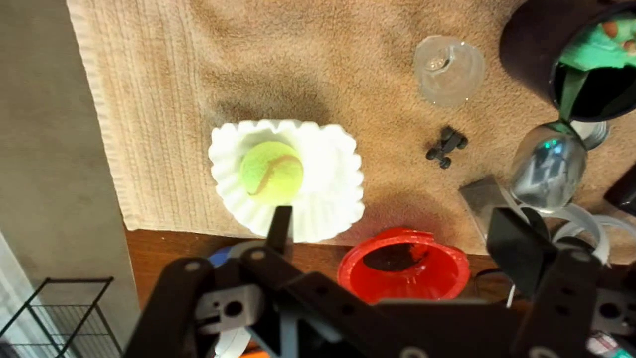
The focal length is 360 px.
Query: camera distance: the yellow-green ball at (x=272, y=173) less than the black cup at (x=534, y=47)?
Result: no
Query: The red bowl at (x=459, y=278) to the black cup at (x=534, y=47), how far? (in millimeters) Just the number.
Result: 256
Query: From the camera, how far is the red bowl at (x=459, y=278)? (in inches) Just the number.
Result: 16.5
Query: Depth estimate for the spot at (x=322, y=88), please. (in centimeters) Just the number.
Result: 35.2
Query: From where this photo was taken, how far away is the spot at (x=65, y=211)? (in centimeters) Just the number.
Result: 142.6
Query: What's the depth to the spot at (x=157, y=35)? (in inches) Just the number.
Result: 13.1
